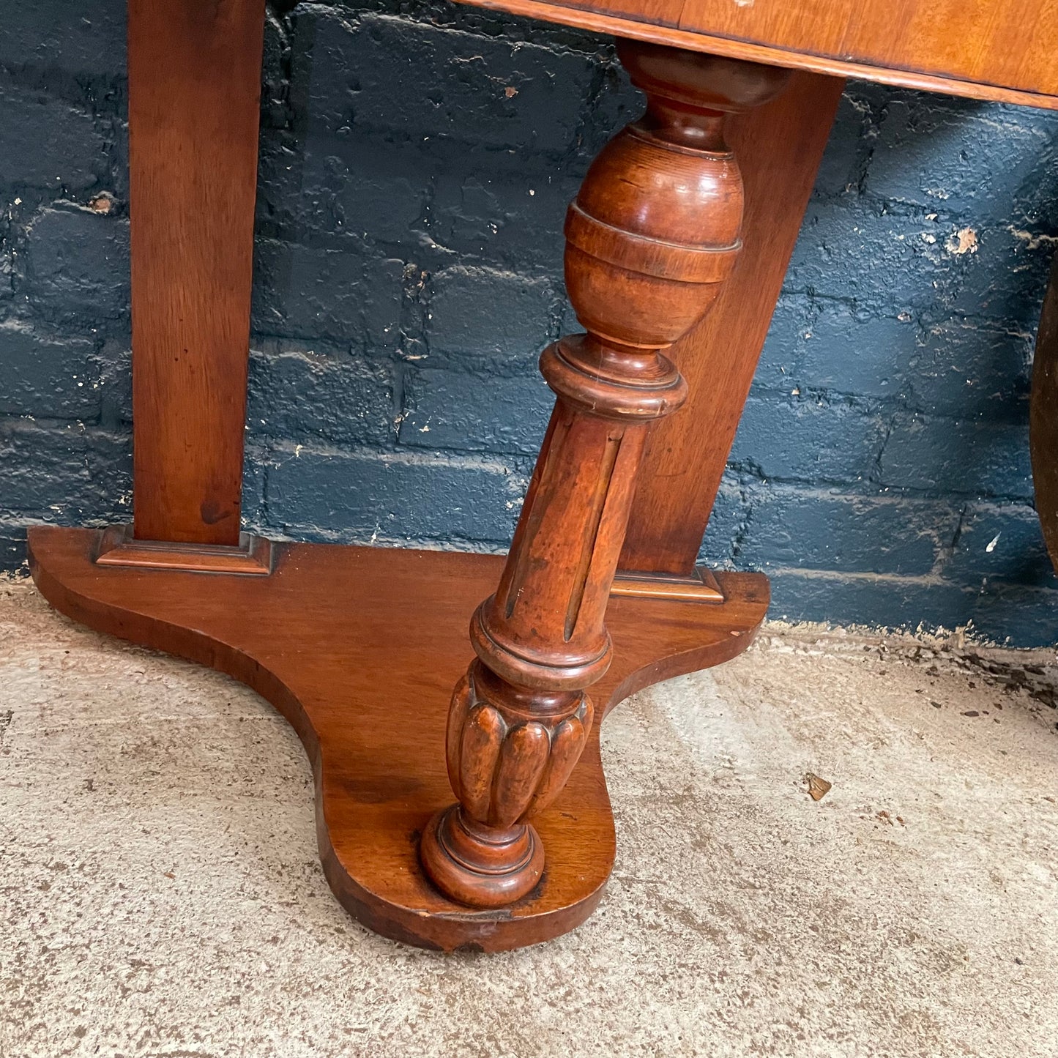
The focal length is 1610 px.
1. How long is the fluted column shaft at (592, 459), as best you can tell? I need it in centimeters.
46
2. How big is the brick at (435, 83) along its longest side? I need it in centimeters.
20
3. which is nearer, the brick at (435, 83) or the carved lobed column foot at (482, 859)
carved lobed column foot
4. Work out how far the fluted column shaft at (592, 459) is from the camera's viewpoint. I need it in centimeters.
85
